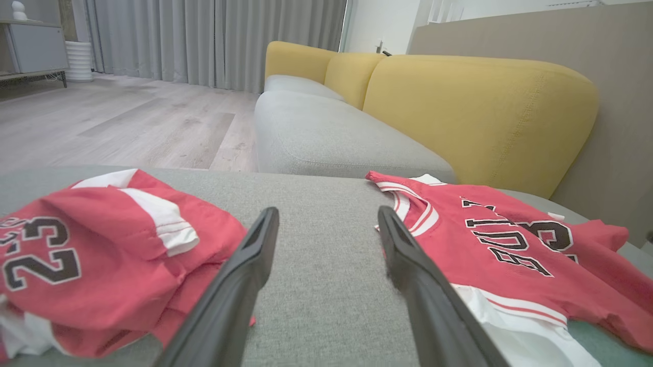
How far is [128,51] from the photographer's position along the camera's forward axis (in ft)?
9.203

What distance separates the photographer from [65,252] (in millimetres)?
127

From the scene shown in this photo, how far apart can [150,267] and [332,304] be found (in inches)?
5.15

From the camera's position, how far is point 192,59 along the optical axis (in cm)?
300.8

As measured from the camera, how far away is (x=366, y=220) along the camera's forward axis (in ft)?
1.032

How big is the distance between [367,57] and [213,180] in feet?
5.487

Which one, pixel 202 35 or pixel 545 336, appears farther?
pixel 202 35

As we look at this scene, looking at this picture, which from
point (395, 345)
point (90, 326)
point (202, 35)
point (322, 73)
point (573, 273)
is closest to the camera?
point (90, 326)

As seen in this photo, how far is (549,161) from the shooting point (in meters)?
0.719

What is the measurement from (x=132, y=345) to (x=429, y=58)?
51.50 inches

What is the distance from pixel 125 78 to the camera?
2.731m

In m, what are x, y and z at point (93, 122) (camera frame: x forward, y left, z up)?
(1.440, 1.399, 0.435)

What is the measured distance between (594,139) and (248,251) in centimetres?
107.0

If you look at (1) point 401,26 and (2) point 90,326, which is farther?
(1) point 401,26

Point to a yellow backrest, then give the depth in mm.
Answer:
(474, 112), 787 mm

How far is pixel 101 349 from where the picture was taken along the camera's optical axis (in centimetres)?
13.2

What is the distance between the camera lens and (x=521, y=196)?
0.572 metres

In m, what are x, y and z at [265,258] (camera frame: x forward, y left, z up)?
(0.082, 0.020, -0.021)
